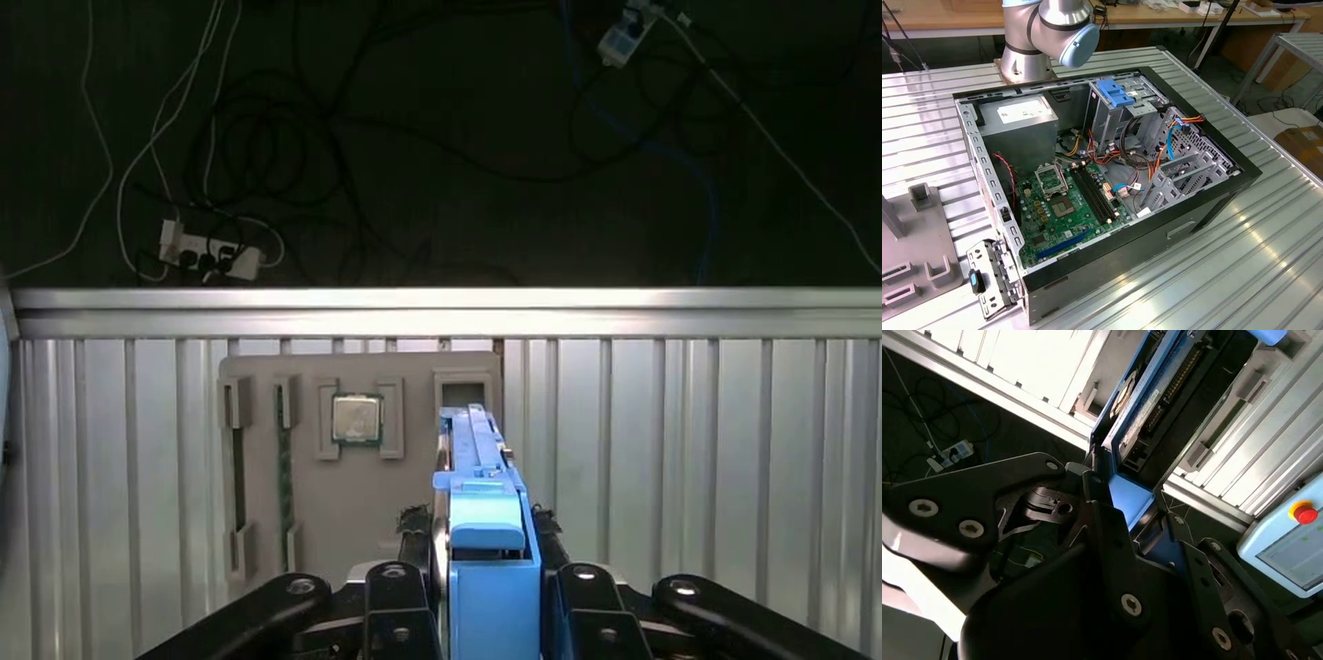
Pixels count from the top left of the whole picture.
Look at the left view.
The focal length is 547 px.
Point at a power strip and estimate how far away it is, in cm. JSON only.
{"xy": [209, 248], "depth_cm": 122.4}
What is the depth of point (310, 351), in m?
0.41
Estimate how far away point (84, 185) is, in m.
1.26
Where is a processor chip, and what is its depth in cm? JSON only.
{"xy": [355, 419], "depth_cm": 38.9}
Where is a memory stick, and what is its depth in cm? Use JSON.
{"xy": [285, 474], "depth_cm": 39.2}
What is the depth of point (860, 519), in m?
0.41
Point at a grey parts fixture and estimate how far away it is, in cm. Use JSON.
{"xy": [310, 552], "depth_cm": 40.5}
